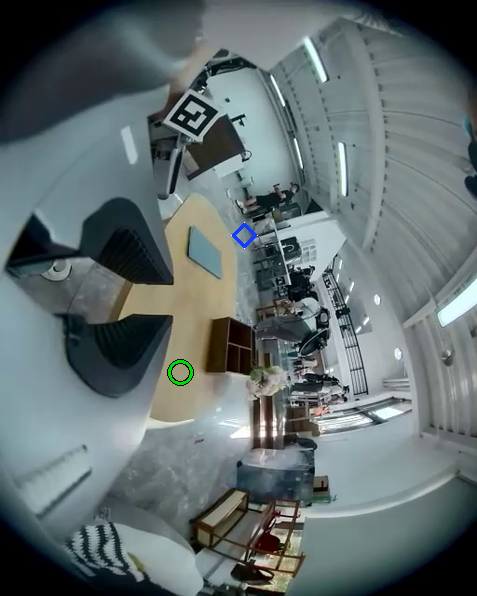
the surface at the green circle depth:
321 millimetres
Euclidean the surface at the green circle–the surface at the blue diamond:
3501 millimetres
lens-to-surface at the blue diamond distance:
3323 millimetres
